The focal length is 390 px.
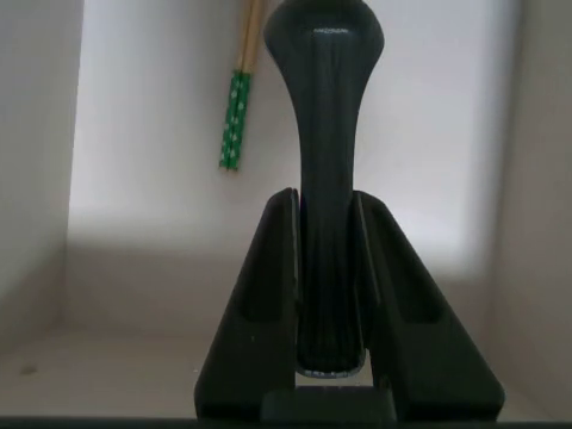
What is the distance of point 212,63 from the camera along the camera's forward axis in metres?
0.296

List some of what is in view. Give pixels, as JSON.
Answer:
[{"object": "dark spoon-like utensil", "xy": [323, 107]}]

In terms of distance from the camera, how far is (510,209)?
27.8 cm

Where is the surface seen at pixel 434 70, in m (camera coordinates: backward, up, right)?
(-0.303, 0.114, 0.118)

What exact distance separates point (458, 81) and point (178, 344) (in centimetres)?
30.5

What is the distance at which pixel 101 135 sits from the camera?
303mm

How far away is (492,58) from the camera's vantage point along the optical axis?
0.969ft

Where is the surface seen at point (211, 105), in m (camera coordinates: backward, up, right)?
(-0.303, 0.085, -0.058)

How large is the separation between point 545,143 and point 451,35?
11.7 cm

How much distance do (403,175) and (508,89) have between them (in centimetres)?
9.9

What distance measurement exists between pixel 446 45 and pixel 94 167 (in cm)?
29.1

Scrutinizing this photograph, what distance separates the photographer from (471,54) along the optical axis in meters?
0.301

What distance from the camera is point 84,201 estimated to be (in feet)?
1.009

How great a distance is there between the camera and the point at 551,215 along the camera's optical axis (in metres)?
0.235

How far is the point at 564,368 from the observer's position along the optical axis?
215mm
